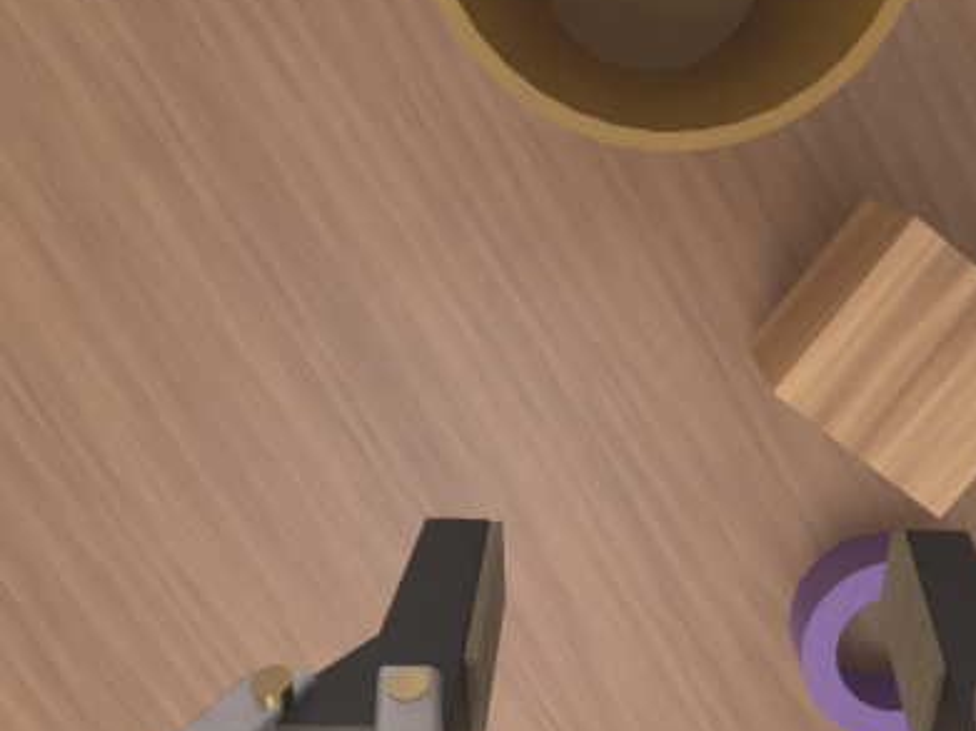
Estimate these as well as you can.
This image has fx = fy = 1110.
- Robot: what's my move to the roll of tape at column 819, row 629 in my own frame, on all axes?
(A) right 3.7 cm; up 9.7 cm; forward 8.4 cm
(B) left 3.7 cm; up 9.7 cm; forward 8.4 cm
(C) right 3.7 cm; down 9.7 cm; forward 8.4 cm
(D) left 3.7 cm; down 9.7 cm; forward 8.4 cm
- (C) right 3.7 cm; down 9.7 cm; forward 8.4 cm
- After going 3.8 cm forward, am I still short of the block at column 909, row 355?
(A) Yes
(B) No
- (A) Yes
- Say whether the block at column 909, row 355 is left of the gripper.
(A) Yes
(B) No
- (B) No
